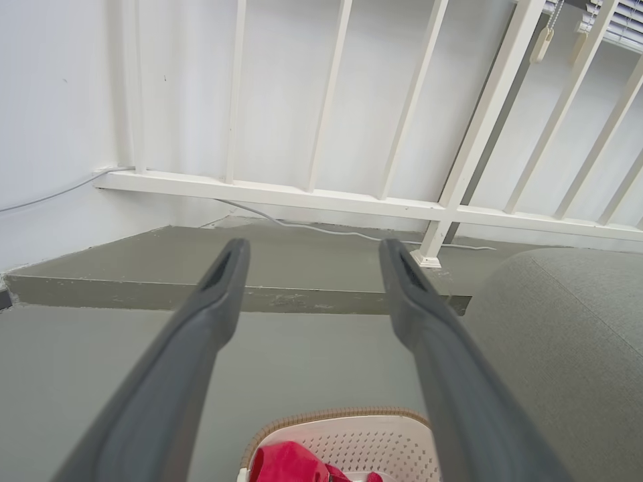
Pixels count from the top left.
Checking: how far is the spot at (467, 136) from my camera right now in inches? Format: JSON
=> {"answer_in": 31.3}
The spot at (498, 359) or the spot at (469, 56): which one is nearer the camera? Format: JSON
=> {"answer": "spot at (498, 359)"}
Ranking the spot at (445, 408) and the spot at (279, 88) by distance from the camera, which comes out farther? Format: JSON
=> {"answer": "spot at (279, 88)"}
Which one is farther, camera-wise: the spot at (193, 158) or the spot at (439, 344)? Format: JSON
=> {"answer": "spot at (193, 158)"}
